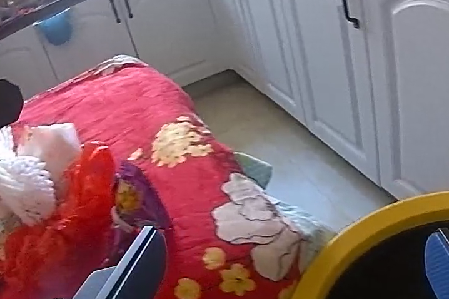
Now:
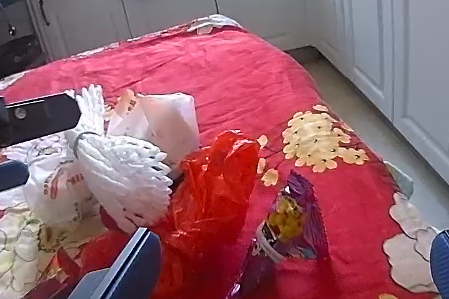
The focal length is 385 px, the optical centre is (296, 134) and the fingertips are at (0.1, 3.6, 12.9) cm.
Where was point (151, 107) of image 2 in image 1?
[41, 136]
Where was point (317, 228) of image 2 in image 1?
[156, 203]
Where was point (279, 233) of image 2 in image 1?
[123, 208]
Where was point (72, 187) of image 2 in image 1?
out of view
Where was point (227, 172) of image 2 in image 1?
[91, 172]
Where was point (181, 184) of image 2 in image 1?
[66, 187]
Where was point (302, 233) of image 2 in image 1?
[142, 207]
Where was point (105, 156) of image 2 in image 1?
[9, 172]
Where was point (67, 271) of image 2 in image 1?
out of view
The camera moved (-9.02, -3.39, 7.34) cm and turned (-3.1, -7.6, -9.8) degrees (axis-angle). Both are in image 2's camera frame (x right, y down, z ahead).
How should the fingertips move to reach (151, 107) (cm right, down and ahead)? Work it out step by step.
Same point in image 1: (41, 136)
Lens distortion: too large to triangulate
Estimated depth ≈ 25.4 cm
Right of the camera ≈ -10.1 cm
Down from the camera ≈ -1.8 cm
From the fingertips = (right, down, depth) - fingertips = (-10.1, -1.8, 25.4) - (0.1, 3.6, 12.9) = (-10.2, -5.4, 12.5) cm
Would the fingertips close on that exact spot? no
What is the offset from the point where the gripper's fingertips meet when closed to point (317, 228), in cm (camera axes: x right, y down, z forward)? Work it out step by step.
Same point in image 1: (156, 203)
Lens distortion: too large to triangulate
Estimated depth ≈ 22.3 cm
Right of the camera ≈ 1.3 cm
Down from the camera ≈ 5.6 cm
From the fingertips = (right, down, depth) - fingertips = (1.3, 5.6, 22.3) - (0.1, 3.6, 12.9) = (1.2, 2.0, 9.4) cm
Would the fingertips close on that exact spot? no
